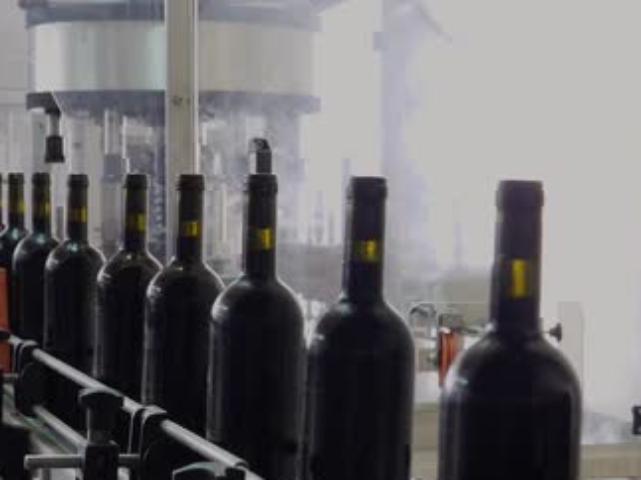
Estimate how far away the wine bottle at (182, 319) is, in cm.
111.1
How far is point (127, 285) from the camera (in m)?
1.259
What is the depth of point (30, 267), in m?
1.725
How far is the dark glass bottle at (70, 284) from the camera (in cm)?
148.1
